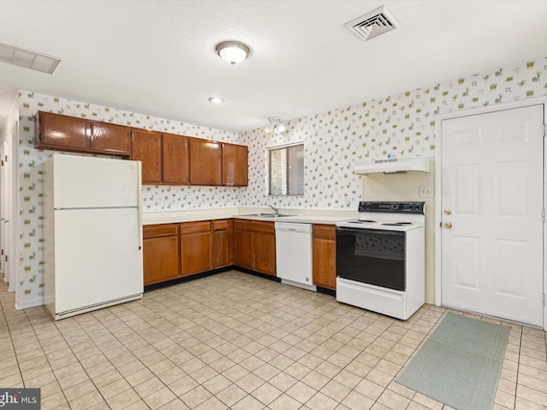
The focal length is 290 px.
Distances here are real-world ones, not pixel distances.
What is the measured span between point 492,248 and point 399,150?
1.40m

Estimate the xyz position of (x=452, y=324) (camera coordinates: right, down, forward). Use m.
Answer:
(1.70, 1.13, 2.71)

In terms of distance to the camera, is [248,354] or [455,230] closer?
[248,354]

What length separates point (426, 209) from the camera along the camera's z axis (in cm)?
320

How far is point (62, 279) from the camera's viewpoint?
9.83ft

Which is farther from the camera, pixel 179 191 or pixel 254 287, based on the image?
pixel 179 191

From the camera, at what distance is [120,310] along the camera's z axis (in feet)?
10.6

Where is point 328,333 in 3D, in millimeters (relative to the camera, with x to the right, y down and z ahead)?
(494, 1156, 2588)

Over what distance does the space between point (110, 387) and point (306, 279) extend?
238 centimetres

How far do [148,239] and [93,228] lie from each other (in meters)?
0.73

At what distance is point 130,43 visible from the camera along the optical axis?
2303mm

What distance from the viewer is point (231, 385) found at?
191 cm

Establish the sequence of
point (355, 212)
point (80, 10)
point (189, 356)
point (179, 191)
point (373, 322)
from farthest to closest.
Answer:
point (179, 191) > point (355, 212) > point (373, 322) > point (189, 356) > point (80, 10)

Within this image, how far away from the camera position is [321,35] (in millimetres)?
2172

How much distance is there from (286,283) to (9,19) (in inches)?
146

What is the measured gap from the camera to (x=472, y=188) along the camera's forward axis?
9.51ft

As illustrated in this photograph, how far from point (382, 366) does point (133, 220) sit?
2.96 m

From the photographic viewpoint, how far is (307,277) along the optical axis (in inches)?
148

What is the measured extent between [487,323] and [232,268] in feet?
11.6

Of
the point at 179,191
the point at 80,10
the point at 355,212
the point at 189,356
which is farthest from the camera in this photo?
the point at 179,191

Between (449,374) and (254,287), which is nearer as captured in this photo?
(449,374)

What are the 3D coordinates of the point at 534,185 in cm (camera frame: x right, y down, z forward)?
(238, -17, 256)

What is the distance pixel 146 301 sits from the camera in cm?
351
